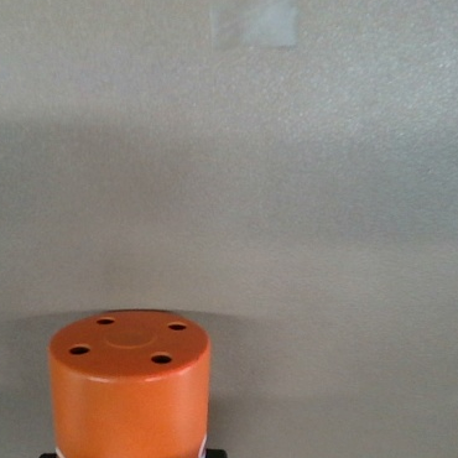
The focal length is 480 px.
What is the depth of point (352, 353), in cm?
16.3
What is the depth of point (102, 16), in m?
0.128
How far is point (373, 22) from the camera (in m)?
0.129
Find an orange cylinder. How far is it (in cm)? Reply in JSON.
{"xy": [128, 370], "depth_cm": 11.9}
